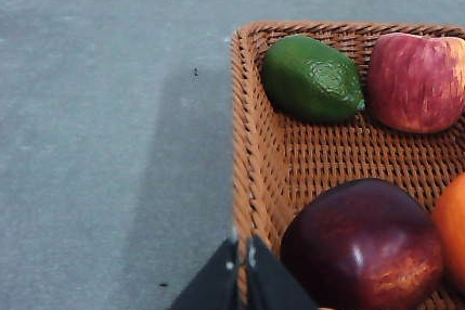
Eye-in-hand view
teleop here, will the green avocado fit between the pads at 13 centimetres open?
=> Yes
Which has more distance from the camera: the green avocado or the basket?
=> The green avocado
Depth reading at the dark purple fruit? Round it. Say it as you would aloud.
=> Nineteen centimetres
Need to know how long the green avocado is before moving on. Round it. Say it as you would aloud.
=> Eight centimetres
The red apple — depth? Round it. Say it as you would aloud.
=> Thirty-three centimetres
